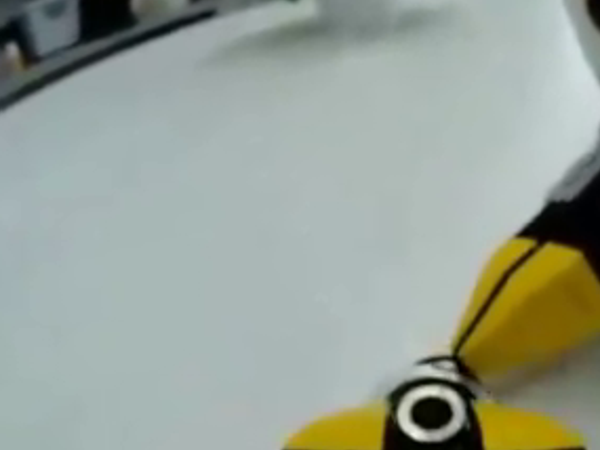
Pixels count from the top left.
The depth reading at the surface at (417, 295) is 18.5 cm.
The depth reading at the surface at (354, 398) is 15.1 cm.
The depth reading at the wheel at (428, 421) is 11.4 cm.
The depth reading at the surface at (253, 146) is 34.4 cm.
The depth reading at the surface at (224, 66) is 58.9 cm.
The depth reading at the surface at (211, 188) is 30.0 cm.
